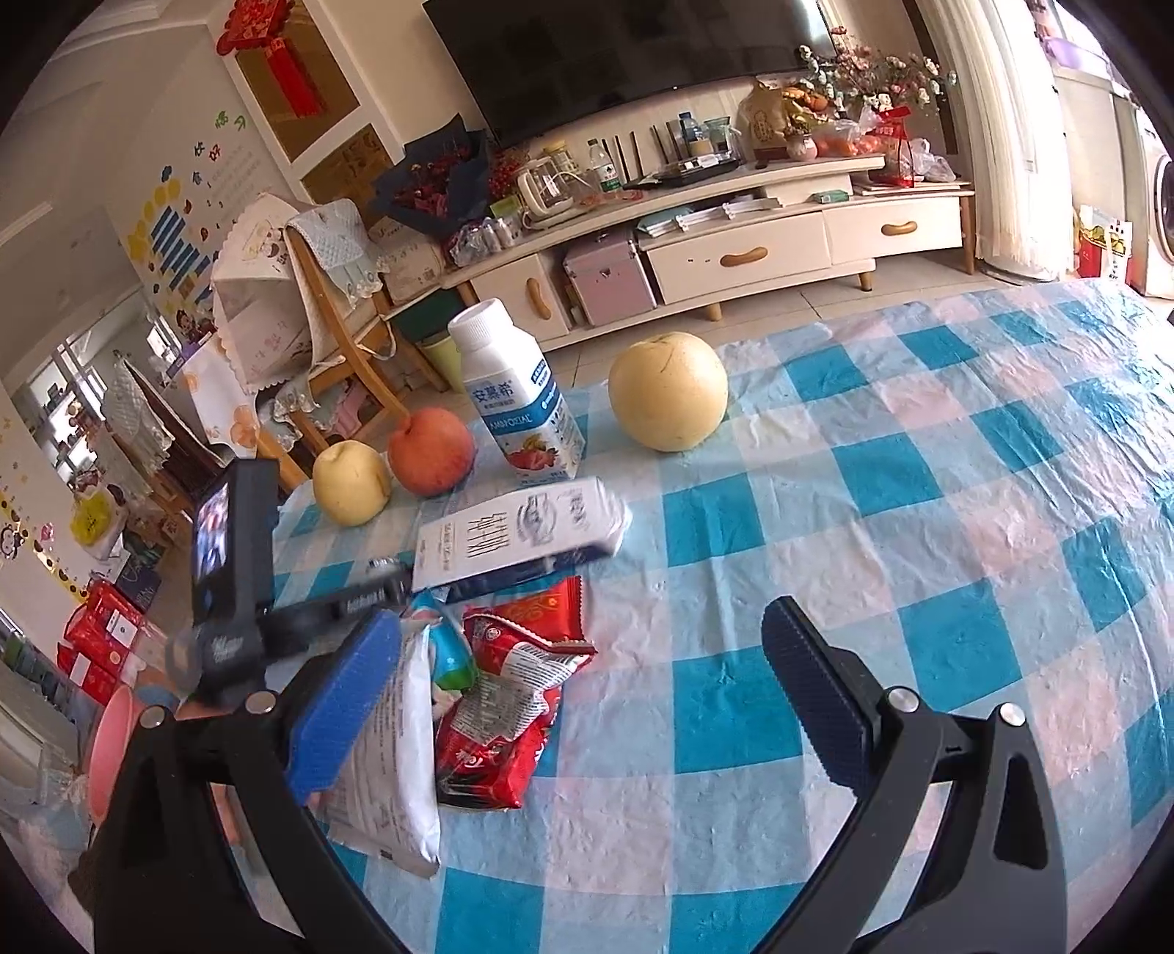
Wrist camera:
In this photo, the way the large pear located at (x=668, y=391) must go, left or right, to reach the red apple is left.
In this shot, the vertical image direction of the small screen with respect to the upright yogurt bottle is down.
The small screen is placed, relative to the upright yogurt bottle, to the left in this shot.
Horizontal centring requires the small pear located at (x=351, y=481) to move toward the right.
